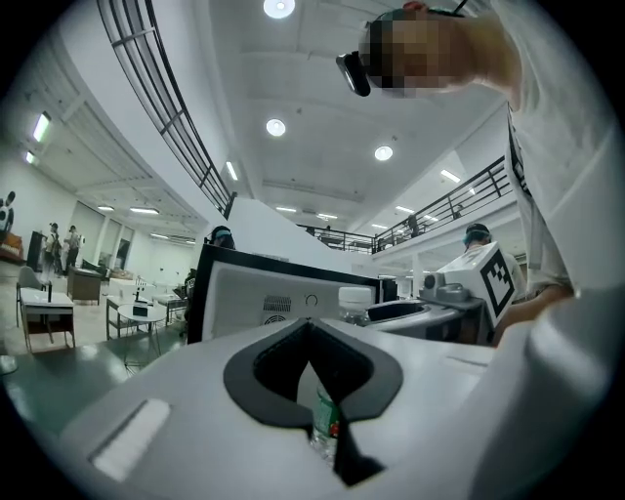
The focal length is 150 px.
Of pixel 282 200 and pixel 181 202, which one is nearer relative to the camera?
pixel 181 202

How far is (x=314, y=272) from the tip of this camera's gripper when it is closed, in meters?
0.180

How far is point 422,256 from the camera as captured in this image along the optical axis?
4082mm

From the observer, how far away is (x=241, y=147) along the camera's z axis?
14.015ft

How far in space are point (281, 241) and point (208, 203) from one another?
227.1 cm

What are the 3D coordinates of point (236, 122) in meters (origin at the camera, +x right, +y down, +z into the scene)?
(-2.209, -3.770, 3.446)

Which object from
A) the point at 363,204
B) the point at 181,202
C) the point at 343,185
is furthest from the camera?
the point at 363,204

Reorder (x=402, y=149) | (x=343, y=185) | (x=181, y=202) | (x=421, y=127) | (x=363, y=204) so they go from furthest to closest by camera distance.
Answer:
(x=363, y=204) > (x=343, y=185) > (x=402, y=149) > (x=421, y=127) > (x=181, y=202)

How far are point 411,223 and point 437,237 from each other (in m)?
1.547

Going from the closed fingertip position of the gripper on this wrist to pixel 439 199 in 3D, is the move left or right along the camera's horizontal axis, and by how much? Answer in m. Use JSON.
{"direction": "right", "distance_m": 3.958}

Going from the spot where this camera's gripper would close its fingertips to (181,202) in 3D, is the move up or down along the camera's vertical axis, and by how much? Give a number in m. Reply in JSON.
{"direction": "up", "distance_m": 0.912}

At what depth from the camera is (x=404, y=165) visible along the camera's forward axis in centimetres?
450.8

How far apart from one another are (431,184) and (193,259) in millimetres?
8652

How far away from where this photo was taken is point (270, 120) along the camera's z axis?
10.652 feet

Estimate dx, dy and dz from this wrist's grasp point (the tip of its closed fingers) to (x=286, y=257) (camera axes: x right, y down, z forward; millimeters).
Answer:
(-663, 303, 4146)

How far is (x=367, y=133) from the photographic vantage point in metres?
3.841

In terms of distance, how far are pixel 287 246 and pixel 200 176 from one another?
2981 millimetres

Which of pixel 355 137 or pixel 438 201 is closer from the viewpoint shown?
pixel 438 201

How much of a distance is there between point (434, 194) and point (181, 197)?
8.867 meters

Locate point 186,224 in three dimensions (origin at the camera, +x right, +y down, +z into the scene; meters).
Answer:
(-3.802, -0.653, 3.745)

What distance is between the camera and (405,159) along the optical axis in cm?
428.6

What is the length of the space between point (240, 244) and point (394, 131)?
5.948m

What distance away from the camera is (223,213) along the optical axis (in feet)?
14.384

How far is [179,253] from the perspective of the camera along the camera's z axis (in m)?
5.625

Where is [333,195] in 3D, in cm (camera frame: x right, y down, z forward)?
(120.1, -242.5, 692.1)

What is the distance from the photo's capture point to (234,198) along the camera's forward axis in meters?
4.734
